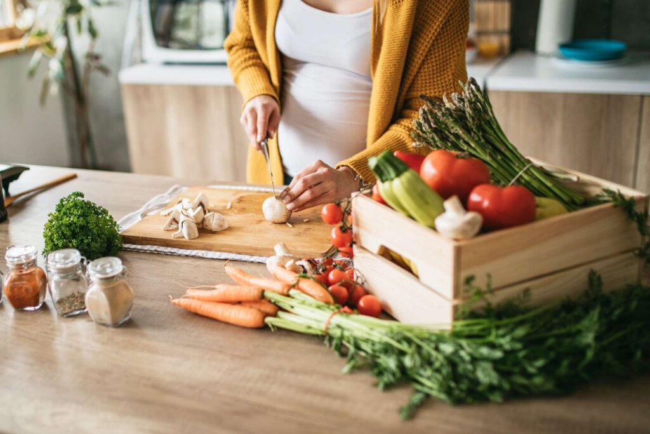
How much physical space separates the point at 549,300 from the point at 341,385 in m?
0.36

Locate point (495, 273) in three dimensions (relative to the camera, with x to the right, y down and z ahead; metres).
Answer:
(0.25, 0.08, 0.98)

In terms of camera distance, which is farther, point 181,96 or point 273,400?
point 181,96

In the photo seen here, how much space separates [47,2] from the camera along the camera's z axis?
12.5 feet

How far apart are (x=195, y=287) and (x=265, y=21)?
95cm

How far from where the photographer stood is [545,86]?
266cm

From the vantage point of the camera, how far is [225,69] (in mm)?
3275

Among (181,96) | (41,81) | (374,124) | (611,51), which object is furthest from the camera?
(41,81)

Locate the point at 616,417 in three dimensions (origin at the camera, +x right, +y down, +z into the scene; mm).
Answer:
(393, 269, 889)

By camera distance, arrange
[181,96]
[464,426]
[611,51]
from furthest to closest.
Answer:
[181,96]
[611,51]
[464,426]

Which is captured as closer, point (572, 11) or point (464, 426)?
point (464, 426)

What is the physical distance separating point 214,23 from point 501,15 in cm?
138

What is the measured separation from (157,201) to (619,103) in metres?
1.84

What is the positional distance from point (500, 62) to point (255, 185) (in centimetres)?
163

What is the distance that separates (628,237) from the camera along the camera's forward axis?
42.7 inches

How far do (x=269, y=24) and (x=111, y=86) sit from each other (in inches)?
94.2

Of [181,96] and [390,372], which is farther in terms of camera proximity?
[181,96]

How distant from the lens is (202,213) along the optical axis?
5.18 feet

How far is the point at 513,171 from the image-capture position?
116 centimetres

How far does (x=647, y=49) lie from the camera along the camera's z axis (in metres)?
3.11

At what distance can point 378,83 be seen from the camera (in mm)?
1730

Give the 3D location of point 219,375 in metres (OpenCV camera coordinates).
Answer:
(-0.16, 0.24, 1.02)

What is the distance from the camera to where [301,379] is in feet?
3.27
